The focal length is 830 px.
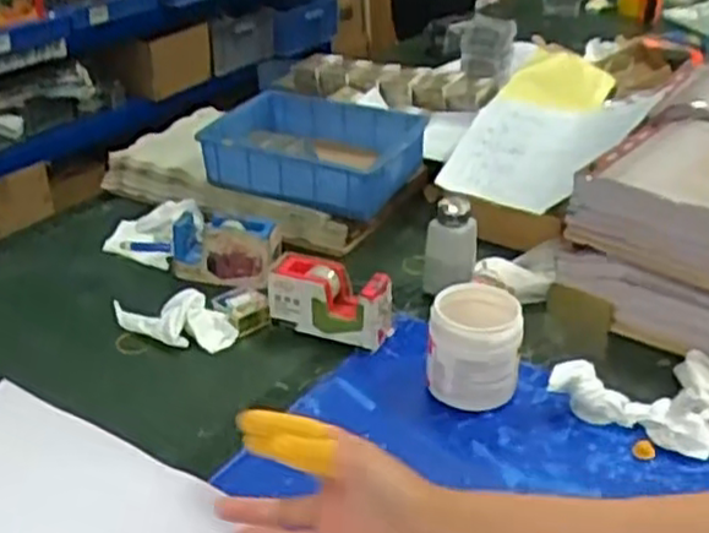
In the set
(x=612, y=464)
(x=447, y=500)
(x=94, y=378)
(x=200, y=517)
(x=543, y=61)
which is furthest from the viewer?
(x=543, y=61)

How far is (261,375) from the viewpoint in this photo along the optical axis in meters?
0.916

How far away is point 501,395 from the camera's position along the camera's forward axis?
0.875m

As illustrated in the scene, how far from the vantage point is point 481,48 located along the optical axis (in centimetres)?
158.6

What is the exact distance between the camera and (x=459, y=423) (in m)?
0.865

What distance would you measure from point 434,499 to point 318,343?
1.768ft

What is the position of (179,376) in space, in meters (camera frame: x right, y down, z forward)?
(-0.194, 0.122, 0.917)

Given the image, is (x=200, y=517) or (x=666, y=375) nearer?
(x=200, y=517)

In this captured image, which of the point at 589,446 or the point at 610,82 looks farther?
the point at 610,82

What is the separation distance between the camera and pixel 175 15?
228.2cm

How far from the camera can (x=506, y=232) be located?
3.803ft

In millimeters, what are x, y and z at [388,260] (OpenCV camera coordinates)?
(49, -9, 1186)

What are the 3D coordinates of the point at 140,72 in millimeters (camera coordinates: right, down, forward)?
(-594, -537, 2299)

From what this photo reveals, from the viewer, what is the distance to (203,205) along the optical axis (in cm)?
120.1

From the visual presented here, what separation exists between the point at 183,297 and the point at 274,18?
166.8 cm

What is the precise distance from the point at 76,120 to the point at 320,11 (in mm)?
796

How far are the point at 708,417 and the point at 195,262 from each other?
2.043ft

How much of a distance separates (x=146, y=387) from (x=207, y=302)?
137 millimetres

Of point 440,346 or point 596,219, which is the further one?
point 596,219

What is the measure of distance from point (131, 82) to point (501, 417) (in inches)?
70.02

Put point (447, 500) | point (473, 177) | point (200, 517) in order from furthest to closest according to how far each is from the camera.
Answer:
1. point (473, 177)
2. point (200, 517)
3. point (447, 500)

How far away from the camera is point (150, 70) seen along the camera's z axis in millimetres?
2299

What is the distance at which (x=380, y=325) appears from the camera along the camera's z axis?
0.955 m
